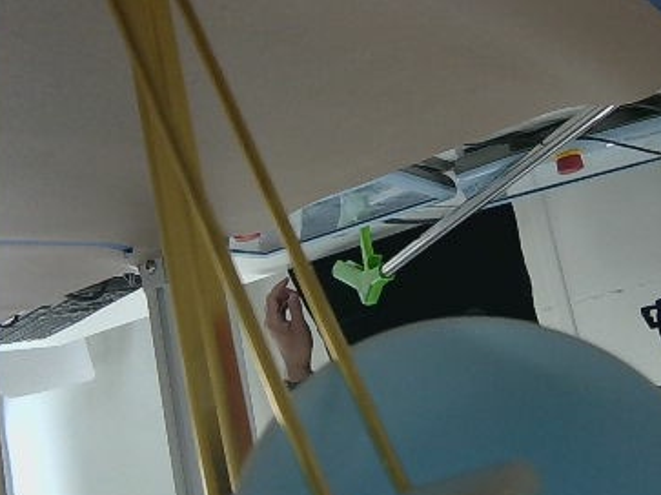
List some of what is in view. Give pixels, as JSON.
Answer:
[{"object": "cup", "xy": [565, 492]}]

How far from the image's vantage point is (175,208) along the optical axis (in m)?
0.200

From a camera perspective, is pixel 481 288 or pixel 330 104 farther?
pixel 481 288

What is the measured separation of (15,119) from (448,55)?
17.9 cm

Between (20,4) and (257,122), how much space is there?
0.157 metres

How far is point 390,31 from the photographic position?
327mm

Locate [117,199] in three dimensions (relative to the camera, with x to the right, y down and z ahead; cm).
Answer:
(-12.0, -2.8, 49.6)

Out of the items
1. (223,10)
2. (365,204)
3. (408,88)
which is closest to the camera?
(223,10)

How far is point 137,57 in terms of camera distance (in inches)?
7.31

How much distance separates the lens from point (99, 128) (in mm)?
377

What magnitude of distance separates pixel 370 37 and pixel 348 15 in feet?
0.080

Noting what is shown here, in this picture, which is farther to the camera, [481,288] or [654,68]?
[481,288]

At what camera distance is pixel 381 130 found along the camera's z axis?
0.455 meters

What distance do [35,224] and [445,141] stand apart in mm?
246

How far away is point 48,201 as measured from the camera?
47.5cm

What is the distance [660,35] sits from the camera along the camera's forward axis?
1.243 feet

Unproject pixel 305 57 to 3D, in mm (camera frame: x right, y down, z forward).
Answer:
(-10, -76, 337)

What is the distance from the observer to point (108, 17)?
0.912 feet
